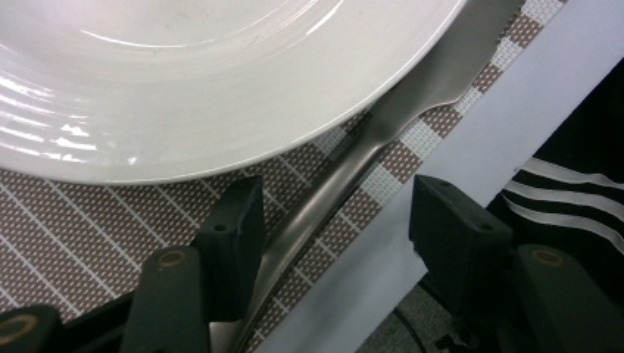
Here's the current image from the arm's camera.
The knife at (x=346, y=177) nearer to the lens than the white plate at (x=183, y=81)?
no
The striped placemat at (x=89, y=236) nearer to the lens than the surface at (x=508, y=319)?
no
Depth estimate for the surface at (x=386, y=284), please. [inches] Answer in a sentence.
From the lens, the surface at (x=386, y=284) is about 4.6 in away.
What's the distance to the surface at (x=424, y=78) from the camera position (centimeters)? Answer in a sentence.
Along the camera's viewing axis, the surface at (x=424, y=78) is 11.8 cm out.
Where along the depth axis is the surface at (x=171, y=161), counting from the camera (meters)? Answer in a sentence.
The surface at (x=171, y=161) lies at roughly 0.082 m from the camera.
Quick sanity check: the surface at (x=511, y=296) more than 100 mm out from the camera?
no
